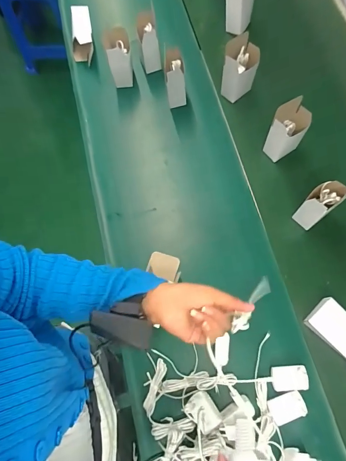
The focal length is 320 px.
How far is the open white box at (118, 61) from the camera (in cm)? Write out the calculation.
Edge pixels: (113, 27), (125, 88)
Actual span ≈ 14.7 cm
Span in the image = √((125 - 113)² + (88 - 27)²) = 62 px
Distance = focal length × actual span / span in the image = 320 × 14.7 / 62 = 75.9 cm
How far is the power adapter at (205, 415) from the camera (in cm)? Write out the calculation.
Edge pixels: (190, 396), (217, 428)
Actual span ≈ 7.0 cm
Span in the image = √((217 - 190)² + (428 - 396)²) = 42 px
Distance = focal length × actual span / span in the image = 320 × 7.0 / 42 = 53.3 cm
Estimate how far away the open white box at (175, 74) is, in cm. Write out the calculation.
Edge pixels: (172, 48), (177, 107)
Actual span ≈ 14.0 cm
Span in the image = √((177 - 172)² + (107 - 48)²) = 59 px
Distance = focal length × actual span / span in the image = 320 × 14.0 / 59 = 75.9 cm
